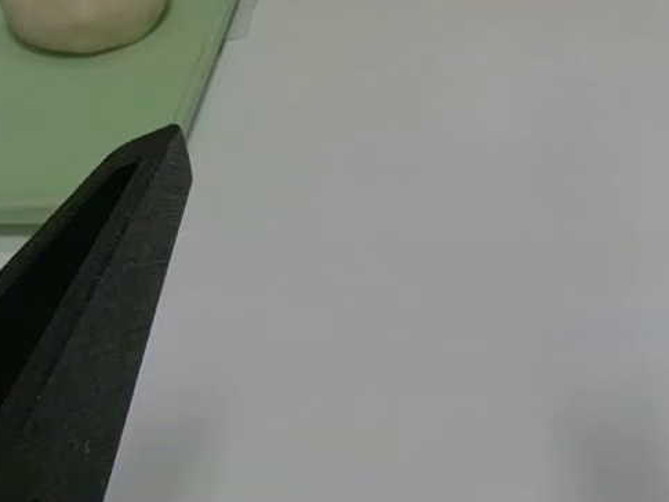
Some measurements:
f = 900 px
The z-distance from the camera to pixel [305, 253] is 26.4cm.
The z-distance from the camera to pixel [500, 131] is 29.4cm.
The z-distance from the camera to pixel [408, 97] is 31.2cm.
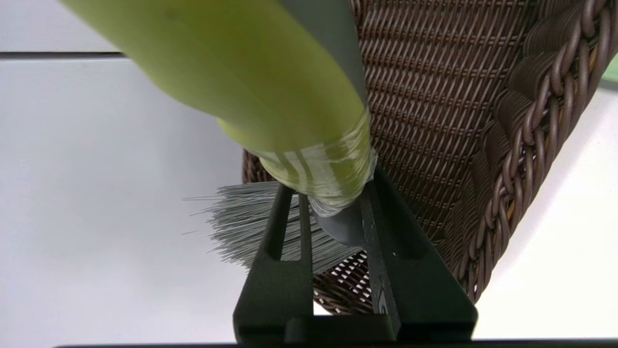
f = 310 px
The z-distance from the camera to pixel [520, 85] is 16.5cm.
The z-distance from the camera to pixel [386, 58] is 25.7cm.
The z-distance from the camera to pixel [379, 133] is 27.8cm.
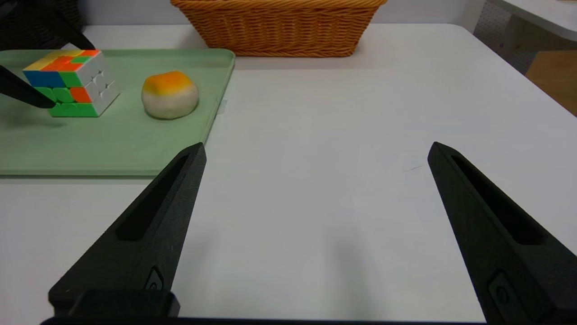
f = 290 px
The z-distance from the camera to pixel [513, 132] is 31.1cm.
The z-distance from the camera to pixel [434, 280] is 19.3cm.
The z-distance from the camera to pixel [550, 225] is 22.4cm.
